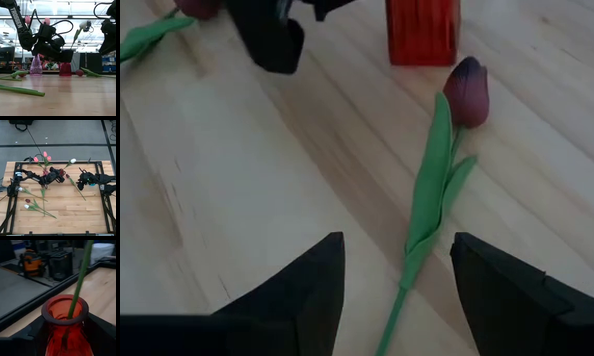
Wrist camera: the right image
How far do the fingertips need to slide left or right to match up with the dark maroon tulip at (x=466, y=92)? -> 5.1 cm right
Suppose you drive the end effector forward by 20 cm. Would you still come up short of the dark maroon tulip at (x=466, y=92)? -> No
